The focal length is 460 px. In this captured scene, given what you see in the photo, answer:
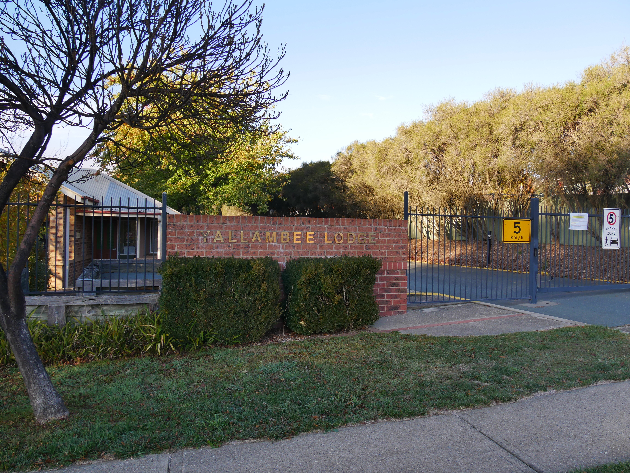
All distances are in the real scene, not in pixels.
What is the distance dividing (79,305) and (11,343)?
254cm

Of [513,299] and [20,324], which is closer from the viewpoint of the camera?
[20,324]

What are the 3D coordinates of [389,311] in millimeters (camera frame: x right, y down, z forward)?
(1362, 1357, 8312)

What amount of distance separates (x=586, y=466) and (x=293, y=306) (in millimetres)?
4341

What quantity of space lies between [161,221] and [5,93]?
9.39 feet

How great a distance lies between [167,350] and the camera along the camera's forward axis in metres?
5.94

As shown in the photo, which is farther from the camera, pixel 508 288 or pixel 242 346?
pixel 508 288

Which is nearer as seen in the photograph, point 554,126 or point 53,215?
point 53,215

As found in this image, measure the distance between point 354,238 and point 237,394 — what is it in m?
4.15

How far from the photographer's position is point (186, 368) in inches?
207

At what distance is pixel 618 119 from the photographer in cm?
1470

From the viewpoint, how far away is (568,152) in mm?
16203

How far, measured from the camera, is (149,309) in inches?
259

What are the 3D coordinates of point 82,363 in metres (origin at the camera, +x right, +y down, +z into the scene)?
(-2.82, 1.54, 5.55)

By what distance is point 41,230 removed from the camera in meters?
10.9

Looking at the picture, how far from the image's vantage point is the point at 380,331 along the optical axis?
23.1 feet

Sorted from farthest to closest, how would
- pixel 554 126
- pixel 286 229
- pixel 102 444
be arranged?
pixel 554 126, pixel 286 229, pixel 102 444

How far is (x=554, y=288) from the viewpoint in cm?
1085

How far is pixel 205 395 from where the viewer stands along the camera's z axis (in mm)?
4344

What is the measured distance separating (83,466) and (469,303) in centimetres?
821

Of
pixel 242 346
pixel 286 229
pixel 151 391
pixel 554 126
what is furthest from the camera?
pixel 554 126

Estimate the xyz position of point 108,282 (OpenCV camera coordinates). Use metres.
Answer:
(-3.81, 0.84, 8.41)

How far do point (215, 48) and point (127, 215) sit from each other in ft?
15.2
